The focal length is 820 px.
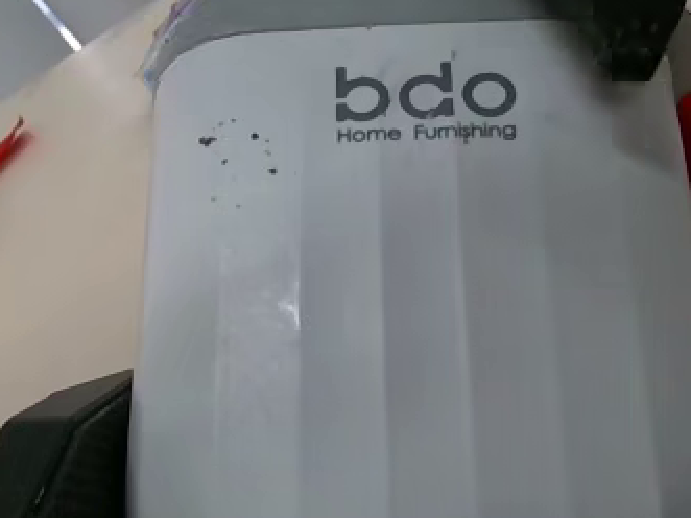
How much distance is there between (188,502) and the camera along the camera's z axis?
0.235ft

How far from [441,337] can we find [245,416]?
0.75 inches

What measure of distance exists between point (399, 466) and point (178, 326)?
0.085 feet

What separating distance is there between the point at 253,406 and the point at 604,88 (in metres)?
0.048

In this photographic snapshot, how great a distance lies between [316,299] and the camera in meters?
0.076

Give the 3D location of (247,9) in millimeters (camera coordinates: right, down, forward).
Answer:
(-11, -28, 97)

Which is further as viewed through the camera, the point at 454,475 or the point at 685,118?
the point at 685,118

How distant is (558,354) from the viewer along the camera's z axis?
0.073 metres

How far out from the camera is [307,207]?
81mm

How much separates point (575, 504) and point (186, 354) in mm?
38

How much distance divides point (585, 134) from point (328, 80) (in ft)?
0.089

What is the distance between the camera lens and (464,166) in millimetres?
81

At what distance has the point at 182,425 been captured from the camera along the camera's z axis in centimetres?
7.5

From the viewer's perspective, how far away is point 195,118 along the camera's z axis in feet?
0.297

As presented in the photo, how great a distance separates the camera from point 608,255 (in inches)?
3.06

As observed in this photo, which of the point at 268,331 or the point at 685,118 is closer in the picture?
the point at 268,331

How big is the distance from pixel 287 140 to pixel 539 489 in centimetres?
4.3

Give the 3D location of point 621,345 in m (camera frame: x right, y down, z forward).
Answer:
(0.025, 0.008, 0.074)

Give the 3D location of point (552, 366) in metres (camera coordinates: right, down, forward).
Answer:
(0.019, 0.010, 0.073)

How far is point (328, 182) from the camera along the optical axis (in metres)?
0.082
